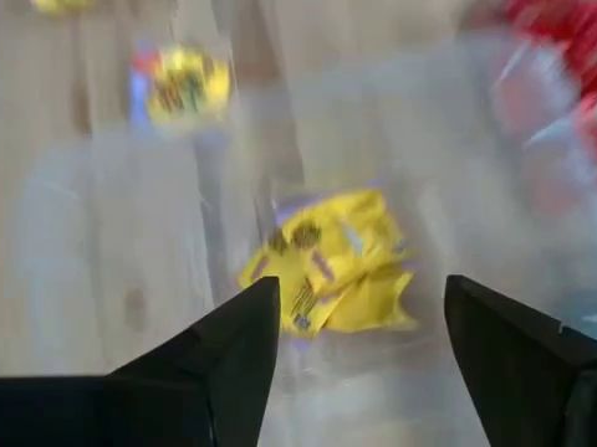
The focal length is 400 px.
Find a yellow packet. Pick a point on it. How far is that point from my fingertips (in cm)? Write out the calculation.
Where the fingertips would meet: at (368, 291), depth ~ 10.9 cm
Yellow packet: at (367, 311), depth ~ 29.7 cm
Ahead = object depth - fingertip depth = 29.7 - 10.9 = 18.8 cm
Right of the fingertips ~ 1.7 cm
Down from the fingertips ~ 4.7 cm
Straight-line distance = sqrt(ahead**2 + right**2 + down**2) = sqrt(18.8**2 + 1.7**2 + 4.7**2) = 19.5 cm
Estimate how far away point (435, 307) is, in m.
0.309
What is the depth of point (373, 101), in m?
0.338
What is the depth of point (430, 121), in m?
0.333
